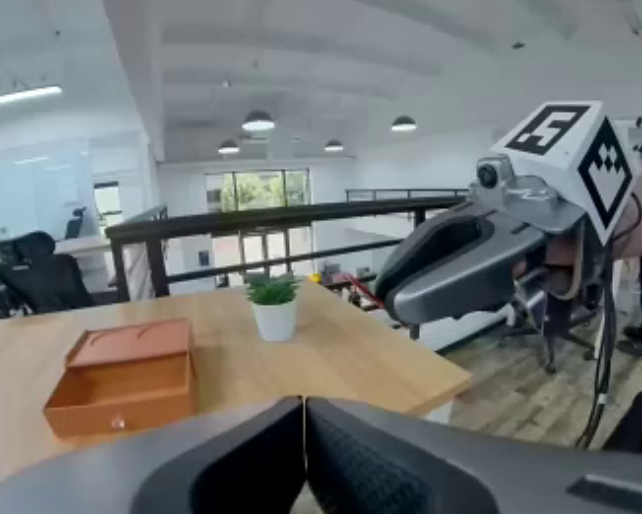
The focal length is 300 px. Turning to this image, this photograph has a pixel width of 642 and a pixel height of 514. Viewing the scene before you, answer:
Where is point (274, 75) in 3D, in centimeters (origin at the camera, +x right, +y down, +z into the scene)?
(-82.9, -335.1, 493.8)

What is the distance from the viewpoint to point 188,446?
0.207ft

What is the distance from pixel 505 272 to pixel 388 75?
6490mm

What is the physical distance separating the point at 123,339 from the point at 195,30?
181.76 inches

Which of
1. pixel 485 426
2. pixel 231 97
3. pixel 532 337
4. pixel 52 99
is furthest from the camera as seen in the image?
pixel 231 97

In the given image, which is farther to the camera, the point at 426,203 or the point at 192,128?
the point at 192,128

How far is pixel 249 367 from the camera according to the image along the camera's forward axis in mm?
575

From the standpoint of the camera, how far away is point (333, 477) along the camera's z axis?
84 mm

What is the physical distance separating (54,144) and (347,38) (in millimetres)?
5278

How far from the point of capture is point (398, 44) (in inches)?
170.46

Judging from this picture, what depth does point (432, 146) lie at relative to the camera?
6.48 meters

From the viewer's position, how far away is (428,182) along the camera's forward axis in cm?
651.4

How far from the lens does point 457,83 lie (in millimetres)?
5553

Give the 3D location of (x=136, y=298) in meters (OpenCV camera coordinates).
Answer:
(-0.774, 0.176, 1.120)

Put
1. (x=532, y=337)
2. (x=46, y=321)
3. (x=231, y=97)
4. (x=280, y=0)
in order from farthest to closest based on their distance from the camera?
(x=231, y=97)
(x=280, y=0)
(x=532, y=337)
(x=46, y=321)

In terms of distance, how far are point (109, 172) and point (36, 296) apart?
170.60 inches

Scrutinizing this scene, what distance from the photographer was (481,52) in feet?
14.74

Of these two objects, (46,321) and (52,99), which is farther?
(52,99)

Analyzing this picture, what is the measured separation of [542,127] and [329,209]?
1305 mm

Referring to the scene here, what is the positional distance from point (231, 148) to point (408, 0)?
14.969 feet

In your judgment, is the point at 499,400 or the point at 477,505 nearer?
the point at 477,505

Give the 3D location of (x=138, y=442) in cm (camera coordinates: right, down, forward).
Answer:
(-4.7, 4.8, 6.2)

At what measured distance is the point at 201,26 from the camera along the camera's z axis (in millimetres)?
3334
